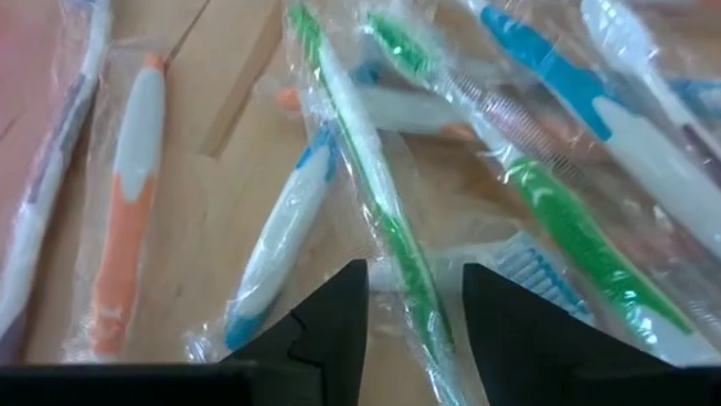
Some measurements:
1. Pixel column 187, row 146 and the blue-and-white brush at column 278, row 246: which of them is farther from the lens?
It would be pixel column 187, row 146.
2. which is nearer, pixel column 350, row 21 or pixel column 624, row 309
The closer one is pixel column 624, row 309.
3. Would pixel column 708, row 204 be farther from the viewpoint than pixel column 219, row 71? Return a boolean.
False
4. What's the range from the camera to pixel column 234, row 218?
Pixel column 234, row 218 sits about 14.5 centimeters away.
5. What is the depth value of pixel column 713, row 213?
10.3 centimeters.
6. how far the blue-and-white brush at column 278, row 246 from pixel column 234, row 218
roughly 2.5 centimeters
